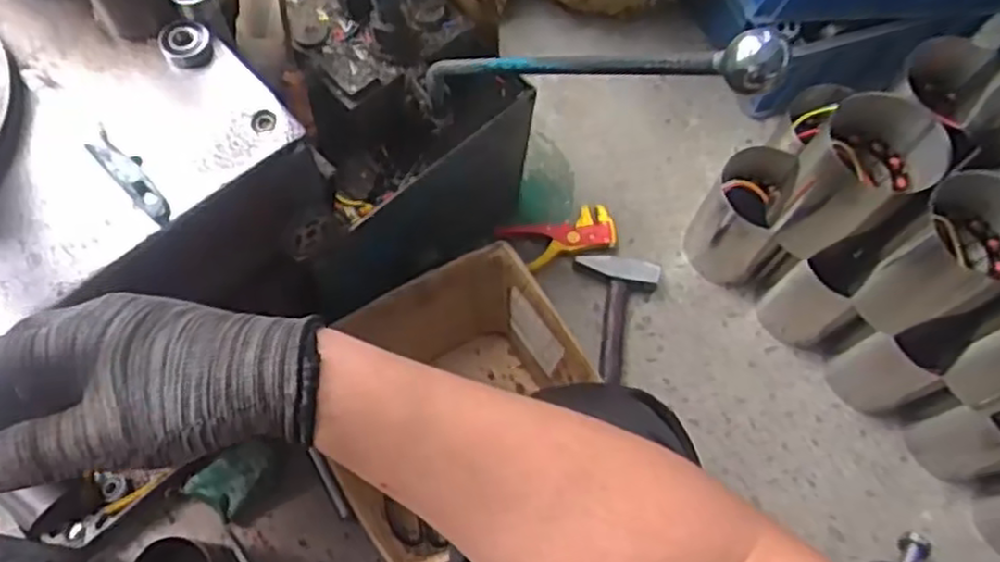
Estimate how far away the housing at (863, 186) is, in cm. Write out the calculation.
Edges: (774, 238), (942, 124)
True size ≈ 22.8 cm
Size in the image = √((942 - 774)² + (238 - 124)²) = 203 px
Focal length ≈ 740 px
Distance = focal length · true size / size in the image = 740 · 22.8 / 203 = 83.1 cm
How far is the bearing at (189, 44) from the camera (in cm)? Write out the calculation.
Edges: (158, 43), (213, 43)
True size ≈ 4.6 cm
Size in the image = 213 - 158 = 55 px
Distance = focal length · true size / size in the image = 740 · 4.6 / 55 = 61.9 cm
